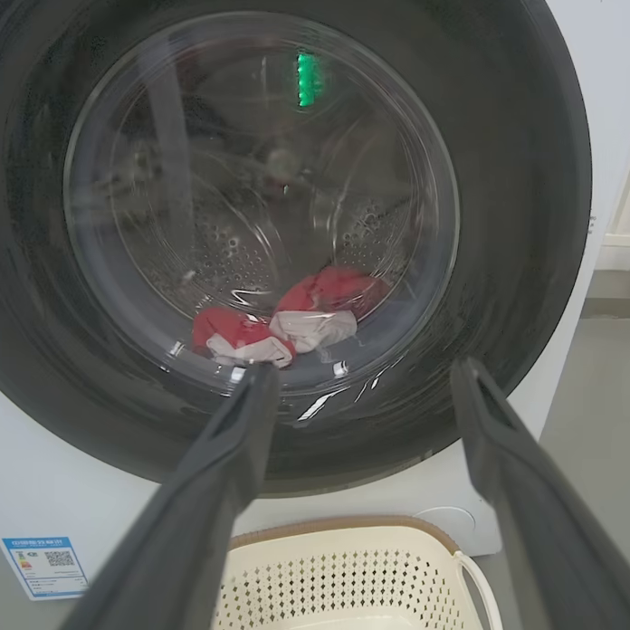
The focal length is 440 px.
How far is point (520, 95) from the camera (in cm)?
29.3
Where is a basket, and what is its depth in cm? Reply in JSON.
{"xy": [357, 574], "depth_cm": 53.7}
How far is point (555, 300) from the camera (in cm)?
36.5
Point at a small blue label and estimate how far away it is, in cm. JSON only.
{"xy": [43, 556], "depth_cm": 47.1}
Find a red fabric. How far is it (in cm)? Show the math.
Location: (341, 289)
Edge pixels: (331, 311), (335, 266)
Size in the image = √((335 − 331)² + (311 − 266)²) = 45 px
True size ≈ 5.0 cm
Depth = focal length × true size / size in the image = 440 × 5.0 / 45 = 48.9 cm
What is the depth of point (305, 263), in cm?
47.8
